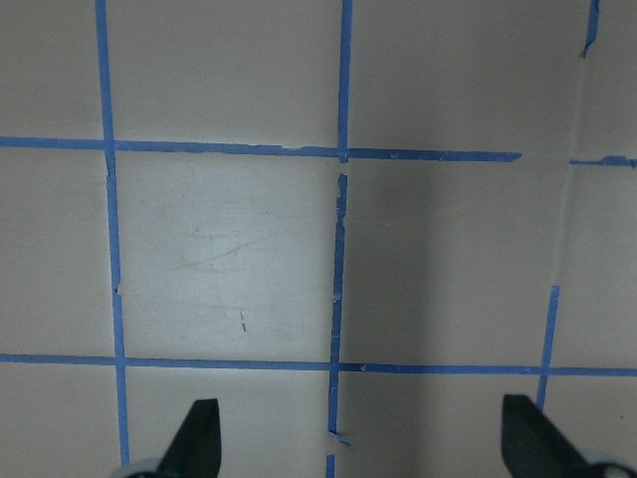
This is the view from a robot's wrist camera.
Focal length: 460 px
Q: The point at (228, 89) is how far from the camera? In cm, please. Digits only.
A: 46.3
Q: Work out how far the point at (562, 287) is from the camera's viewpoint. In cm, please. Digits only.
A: 50.9
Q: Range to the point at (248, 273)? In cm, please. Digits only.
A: 50.1
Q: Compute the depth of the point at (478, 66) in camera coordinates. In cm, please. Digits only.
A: 46.2
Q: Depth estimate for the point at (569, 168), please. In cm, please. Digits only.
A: 48.4
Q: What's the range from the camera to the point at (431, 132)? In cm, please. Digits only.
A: 47.5
